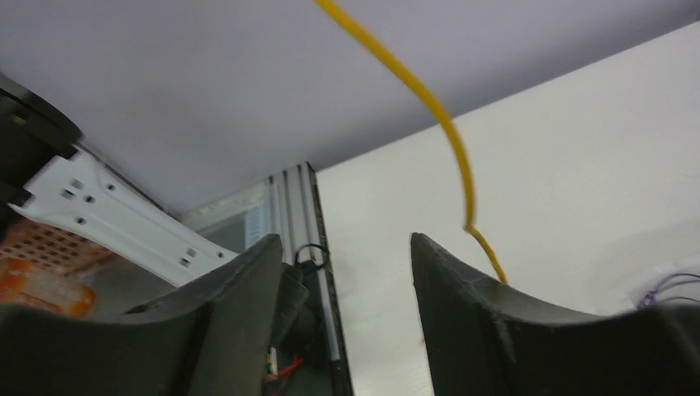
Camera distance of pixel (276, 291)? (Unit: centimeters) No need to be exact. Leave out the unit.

13

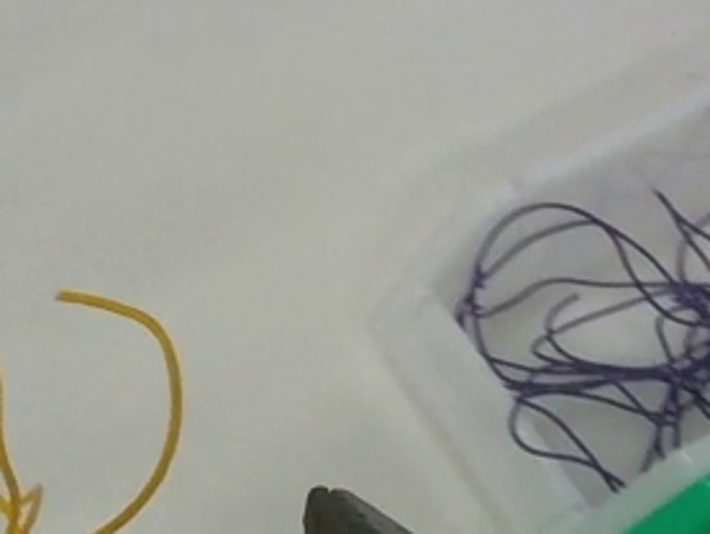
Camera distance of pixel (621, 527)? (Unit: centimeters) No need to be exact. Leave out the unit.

37

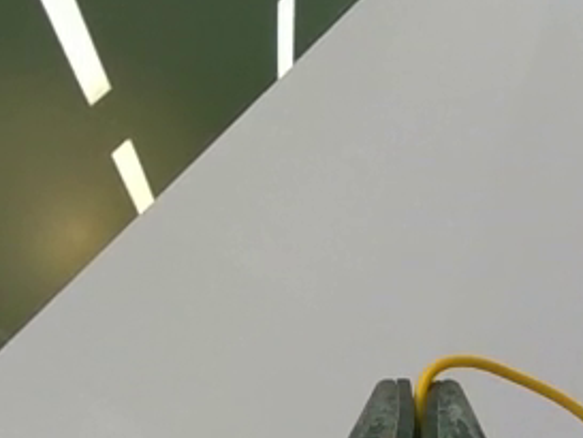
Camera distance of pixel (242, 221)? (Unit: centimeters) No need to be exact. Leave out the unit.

79

